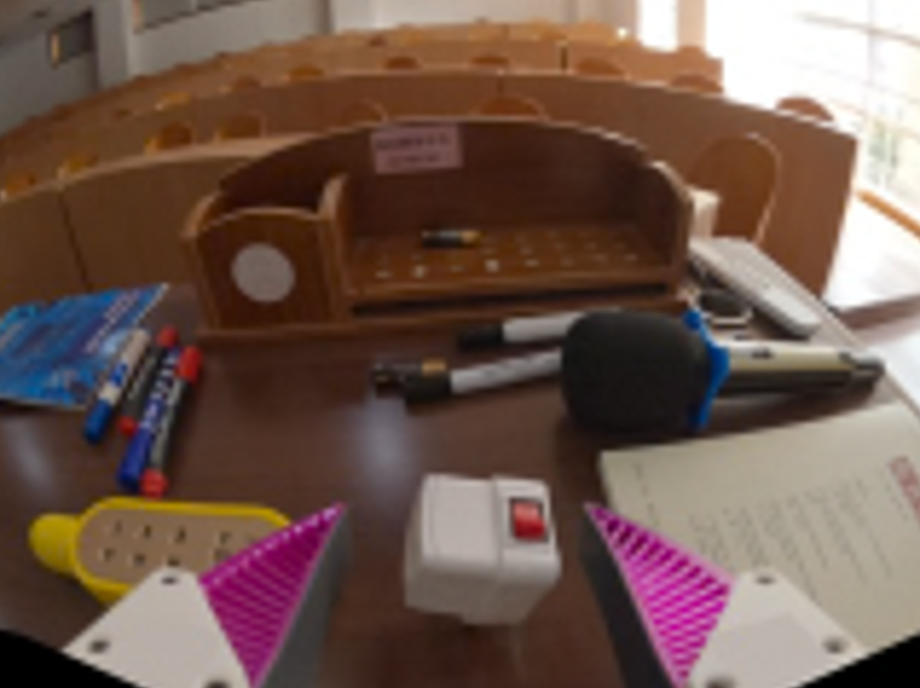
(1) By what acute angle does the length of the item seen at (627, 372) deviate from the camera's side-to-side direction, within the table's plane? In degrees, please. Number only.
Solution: 4
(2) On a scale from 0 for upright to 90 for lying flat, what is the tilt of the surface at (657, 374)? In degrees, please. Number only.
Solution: 30
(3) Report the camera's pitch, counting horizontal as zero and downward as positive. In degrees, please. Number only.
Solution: 36
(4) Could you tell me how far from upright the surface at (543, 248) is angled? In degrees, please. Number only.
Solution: 86
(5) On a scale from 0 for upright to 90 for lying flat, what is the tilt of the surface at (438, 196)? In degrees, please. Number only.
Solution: 3
